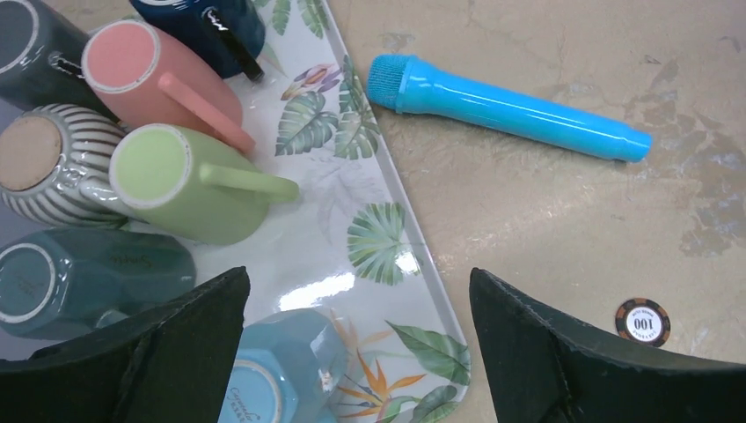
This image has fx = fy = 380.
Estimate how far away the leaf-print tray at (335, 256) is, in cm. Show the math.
True size ≈ 19.3 cm
Opposite edges: (198, 270), (402, 187)
Size in the image = √((402 - 198)² + (270 - 187)²) = 220 px
Distance = focal length · true size / size in the image = 380 · 19.3 / 220 = 33.3 cm
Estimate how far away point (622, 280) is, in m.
0.305
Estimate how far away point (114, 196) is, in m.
0.283
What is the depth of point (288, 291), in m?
0.322
